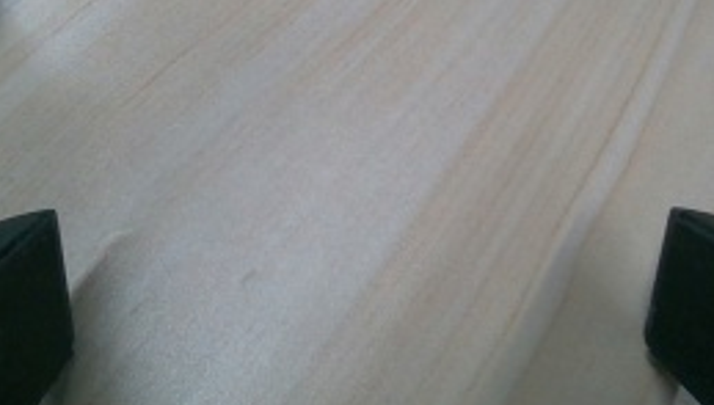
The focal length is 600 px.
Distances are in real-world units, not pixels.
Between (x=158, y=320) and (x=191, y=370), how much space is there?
1.0cm

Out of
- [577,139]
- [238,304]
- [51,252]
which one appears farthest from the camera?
[577,139]

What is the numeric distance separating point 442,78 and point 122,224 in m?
0.07

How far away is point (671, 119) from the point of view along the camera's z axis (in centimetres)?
12.4

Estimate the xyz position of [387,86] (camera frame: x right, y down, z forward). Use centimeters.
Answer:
(0.6, -2.3, 12.2)

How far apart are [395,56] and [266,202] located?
0.04m

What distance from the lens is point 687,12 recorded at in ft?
0.45

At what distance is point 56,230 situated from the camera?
80mm

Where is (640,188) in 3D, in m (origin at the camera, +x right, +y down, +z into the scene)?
(0.052, -0.003, 0.117)

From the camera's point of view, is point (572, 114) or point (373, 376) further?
point (572, 114)

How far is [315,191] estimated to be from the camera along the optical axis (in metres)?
0.11

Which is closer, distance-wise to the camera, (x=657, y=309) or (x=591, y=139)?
(x=657, y=309)

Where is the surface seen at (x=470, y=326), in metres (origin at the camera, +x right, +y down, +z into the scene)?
(0.018, 0.021, 0.102)

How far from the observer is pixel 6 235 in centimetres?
7.2

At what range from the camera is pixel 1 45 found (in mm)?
117

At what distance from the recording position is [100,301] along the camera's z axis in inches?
3.83

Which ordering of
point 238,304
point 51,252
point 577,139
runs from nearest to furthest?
point 51,252
point 238,304
point 577,139

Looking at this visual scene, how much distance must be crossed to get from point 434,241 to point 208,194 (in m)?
0.04

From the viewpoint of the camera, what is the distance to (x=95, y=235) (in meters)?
0.10

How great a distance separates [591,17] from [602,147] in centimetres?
3.3

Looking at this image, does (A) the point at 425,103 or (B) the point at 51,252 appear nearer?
(B) the point at 51,252

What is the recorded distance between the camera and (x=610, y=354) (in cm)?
10.2

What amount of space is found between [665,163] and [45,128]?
11.9cm
